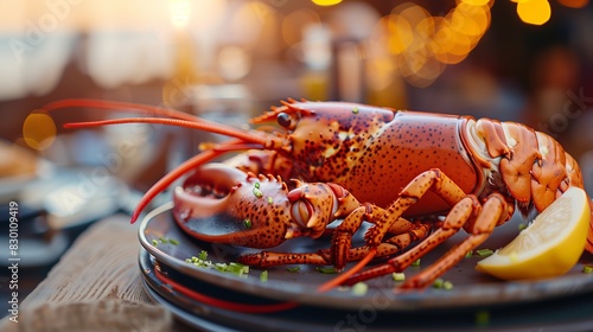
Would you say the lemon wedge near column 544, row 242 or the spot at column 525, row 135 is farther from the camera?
spot at column 525, row 135

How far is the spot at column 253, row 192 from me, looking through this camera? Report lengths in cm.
52

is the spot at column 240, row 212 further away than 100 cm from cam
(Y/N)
N

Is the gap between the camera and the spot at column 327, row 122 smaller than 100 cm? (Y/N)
Y

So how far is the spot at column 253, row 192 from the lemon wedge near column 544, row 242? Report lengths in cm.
17

